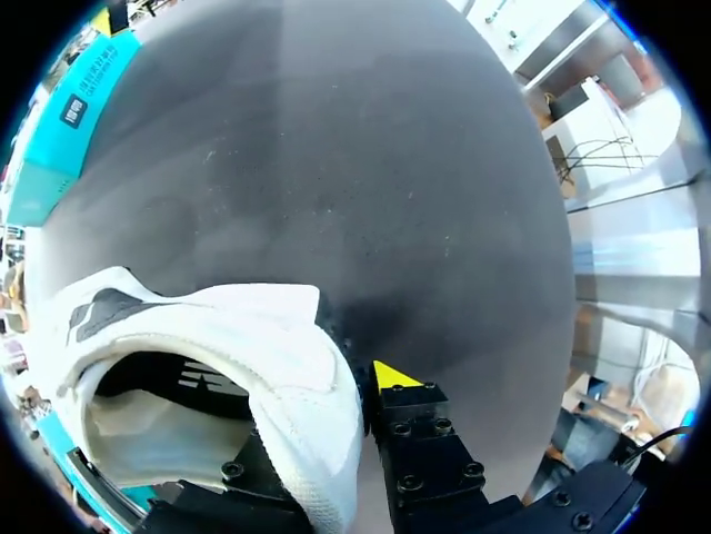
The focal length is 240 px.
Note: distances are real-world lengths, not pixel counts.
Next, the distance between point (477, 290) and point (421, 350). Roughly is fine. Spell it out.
seven centimetres
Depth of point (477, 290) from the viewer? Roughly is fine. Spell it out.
seventeen centimetres
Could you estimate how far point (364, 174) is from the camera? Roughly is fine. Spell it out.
sixteen centimetres
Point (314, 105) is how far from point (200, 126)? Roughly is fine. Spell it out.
eleven centimetres
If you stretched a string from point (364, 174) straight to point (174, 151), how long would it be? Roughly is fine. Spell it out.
eighteen centimetres
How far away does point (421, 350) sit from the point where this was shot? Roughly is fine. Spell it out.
seventeen centimetres
